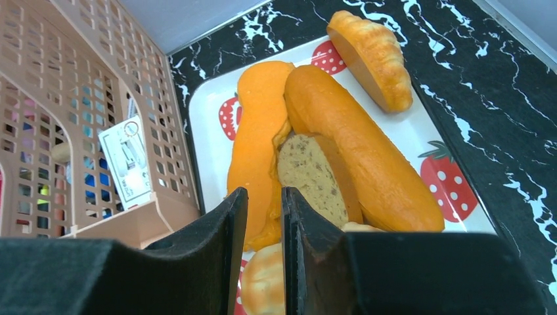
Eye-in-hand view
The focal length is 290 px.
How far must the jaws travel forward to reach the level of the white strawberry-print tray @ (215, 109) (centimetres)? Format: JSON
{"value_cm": 20.3}
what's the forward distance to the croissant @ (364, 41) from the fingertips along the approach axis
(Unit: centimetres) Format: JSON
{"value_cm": 18.4}
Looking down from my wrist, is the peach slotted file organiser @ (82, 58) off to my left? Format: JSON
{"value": true}
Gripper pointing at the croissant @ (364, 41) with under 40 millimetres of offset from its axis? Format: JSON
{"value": false}
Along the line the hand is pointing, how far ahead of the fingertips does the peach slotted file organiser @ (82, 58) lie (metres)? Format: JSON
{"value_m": 0.251}
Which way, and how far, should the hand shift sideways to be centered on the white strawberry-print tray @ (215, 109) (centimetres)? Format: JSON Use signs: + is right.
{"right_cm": -6.9}
